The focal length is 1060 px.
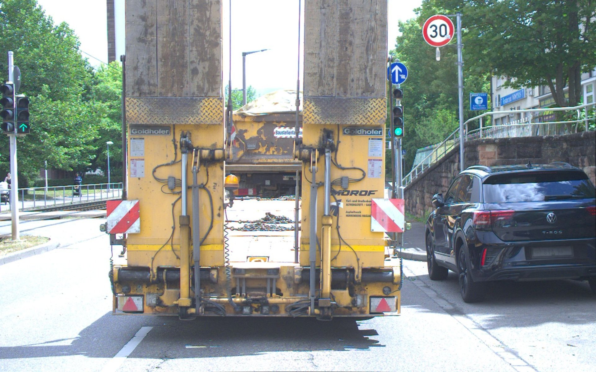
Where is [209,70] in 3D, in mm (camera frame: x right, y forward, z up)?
(-721, 8867, 924)

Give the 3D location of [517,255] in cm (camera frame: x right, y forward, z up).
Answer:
(241, 1157, -79)

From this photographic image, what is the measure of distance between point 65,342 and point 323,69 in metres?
3.21

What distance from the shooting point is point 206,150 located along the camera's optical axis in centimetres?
902

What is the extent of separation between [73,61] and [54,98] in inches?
156

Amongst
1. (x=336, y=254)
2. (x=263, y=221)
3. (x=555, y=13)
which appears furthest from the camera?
(x=555, y=13)

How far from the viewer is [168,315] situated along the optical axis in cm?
924

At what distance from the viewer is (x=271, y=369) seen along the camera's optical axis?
8.21 metres

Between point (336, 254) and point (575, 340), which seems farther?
point (575, 340)

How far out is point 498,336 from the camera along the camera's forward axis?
9774 millimetres

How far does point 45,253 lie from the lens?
63.1 feet

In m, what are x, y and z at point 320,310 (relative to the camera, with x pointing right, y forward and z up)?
(0.21, 8.93, -1.07)

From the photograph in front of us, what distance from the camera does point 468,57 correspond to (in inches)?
943

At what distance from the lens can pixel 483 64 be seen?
2292cm

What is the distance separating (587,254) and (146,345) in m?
4.94

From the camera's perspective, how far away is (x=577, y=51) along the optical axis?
2221 cm

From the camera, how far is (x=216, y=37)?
8.86 meters

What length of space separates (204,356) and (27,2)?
56.6 meters

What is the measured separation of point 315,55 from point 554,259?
4.18m

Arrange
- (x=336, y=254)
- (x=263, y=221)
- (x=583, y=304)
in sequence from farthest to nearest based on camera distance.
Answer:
(x=263, y=221) → (x=583, y=304) → (x=336, y=254)

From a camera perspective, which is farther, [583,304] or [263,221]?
[263,221]

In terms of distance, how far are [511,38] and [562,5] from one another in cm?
139

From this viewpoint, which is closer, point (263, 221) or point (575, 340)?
point (575, 340)
